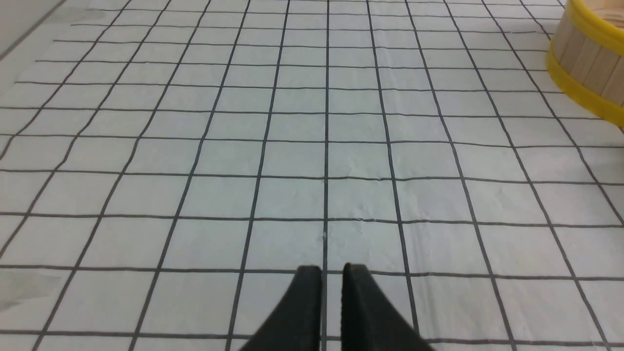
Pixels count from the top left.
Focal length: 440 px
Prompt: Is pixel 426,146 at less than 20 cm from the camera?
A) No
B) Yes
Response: A) No

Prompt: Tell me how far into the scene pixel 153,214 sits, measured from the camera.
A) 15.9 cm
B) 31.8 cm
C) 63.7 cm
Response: B) 31.8 cm

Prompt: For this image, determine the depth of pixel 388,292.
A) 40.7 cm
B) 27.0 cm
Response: B) 27.0 cm

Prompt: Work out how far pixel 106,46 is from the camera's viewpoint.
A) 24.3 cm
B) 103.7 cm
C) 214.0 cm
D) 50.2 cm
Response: D) 50.2 cm

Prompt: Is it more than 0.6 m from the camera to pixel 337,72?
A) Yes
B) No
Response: B) No

